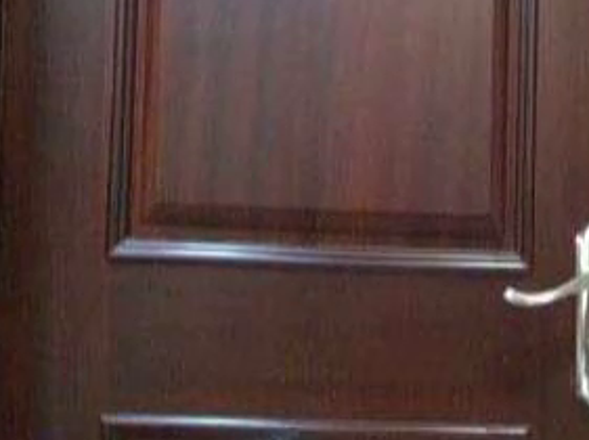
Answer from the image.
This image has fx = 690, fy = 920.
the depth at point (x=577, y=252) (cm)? Roughly 69.5 centimetres.
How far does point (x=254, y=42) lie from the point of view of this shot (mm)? Maybe 754 millimetres.
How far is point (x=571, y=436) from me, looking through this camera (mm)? I'd estimate 687 millimetres.
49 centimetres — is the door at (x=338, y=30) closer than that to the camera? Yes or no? no
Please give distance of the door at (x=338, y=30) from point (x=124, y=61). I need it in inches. Roughly 9.0 inches.
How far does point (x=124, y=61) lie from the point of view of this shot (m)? Depth: 0.772 metres.
